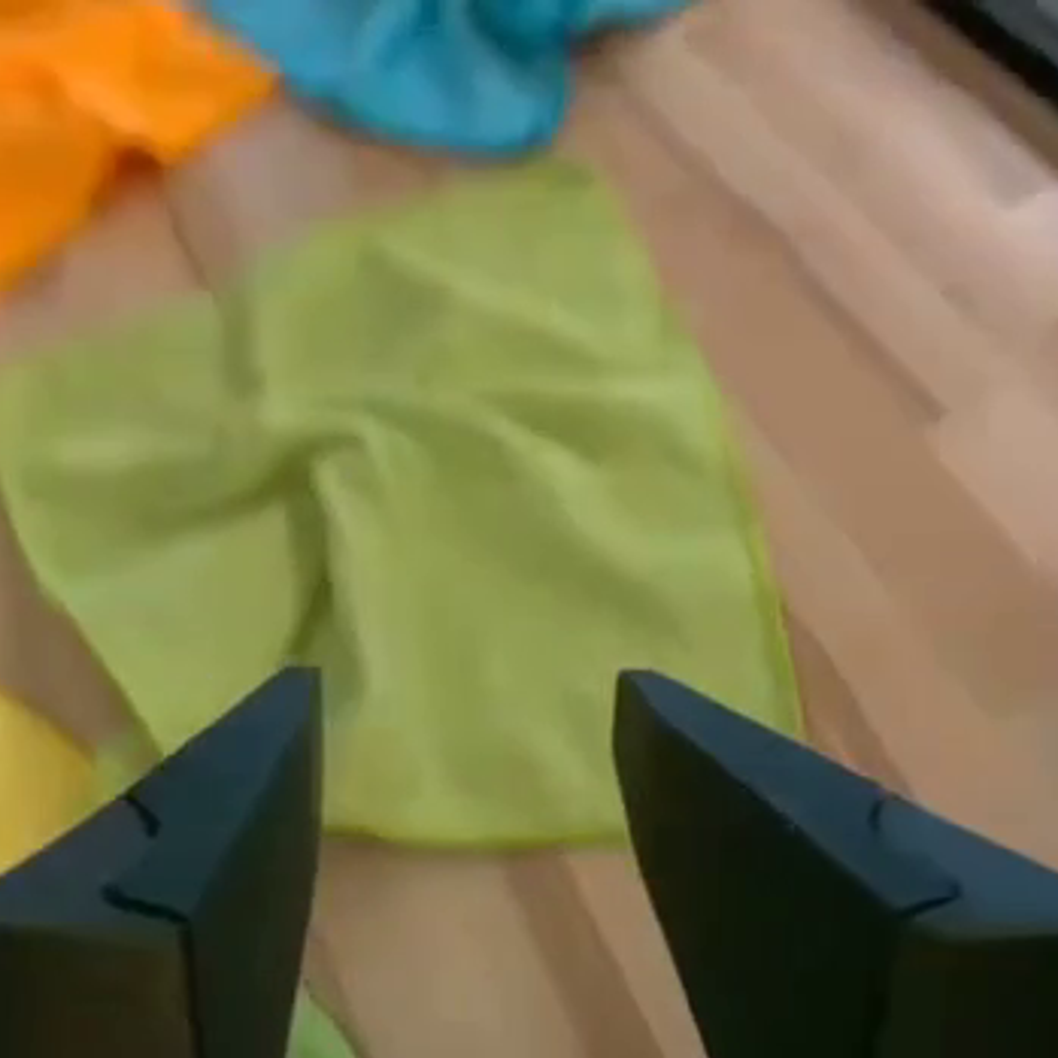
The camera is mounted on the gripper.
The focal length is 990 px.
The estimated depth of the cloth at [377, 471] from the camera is 37.2cm.
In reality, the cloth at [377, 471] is 23.5cm wide.
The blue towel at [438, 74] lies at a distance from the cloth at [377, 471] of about 21.7cm.
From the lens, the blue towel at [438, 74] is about 46.4cm away.
